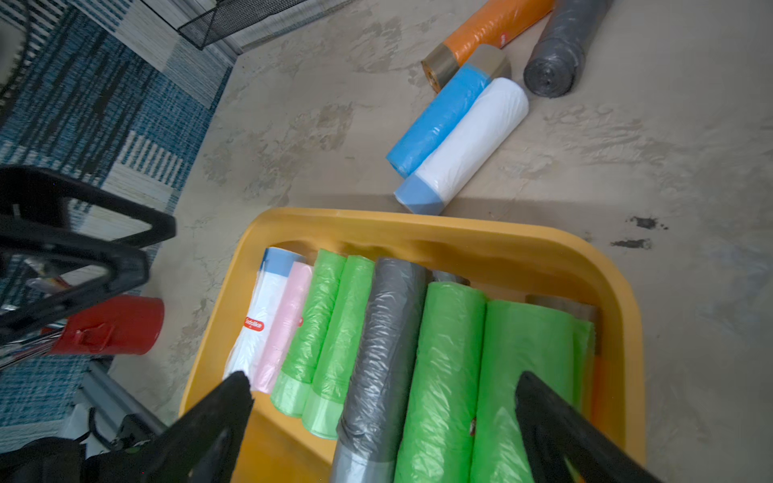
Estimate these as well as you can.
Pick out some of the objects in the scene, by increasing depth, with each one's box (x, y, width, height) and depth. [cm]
green plastic bag roll: [470, 300, 106, 183]; 15.0 cm
green plastic bag roll: [572, 319, 23, 97]; 15.4 cm
green plastic bag roll: [395, 282, 91, 201]; 15.5 cm
gray plastic bag roll: [525, 294, 76, 30]; 16.9 cm
gray plastic bag roll: [330, 258, 102, 225]; 17.2 cm
yellow plastic bin: [180, 208, 465, 273]; 22.5 cm
green plastic bag roll: [302, 256, 73, 184]; 23.5 cm
gray plastic bag roll: [523, 0, 90, 98]; 24.1 cm
white plastic bag roll: [395, 78, 133, 137]; 25.5 cm
green plastic bag roll: [271, 249, 75, 168]; 25.7 cm
pink plastic bag roll: [251, 262, 62, 132]; 28.2 cm
blue plastic bag roll: [386, 45, 124, 133]; 28.3 cm
orange plastic bag roll: [422, 0, 132, 92]; 29.4 cm
white plastic bag roll: [223, 247, 82, 135]; 32.1 cm
blue woven rug: [0, 7, 230, 444]; 51.8 cm

